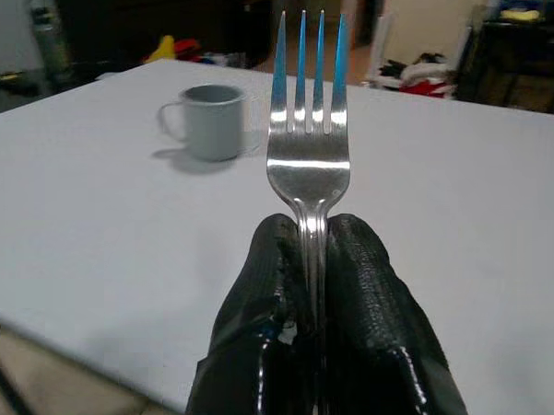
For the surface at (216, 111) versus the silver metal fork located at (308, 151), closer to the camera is the silver metal fork located at (308, 151).
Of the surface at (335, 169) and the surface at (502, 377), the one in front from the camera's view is the surface at (335, 169).
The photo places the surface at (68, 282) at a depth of 30 cm.
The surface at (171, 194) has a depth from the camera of 40 cm.
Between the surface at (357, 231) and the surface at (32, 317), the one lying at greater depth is the surface at (32, 317).
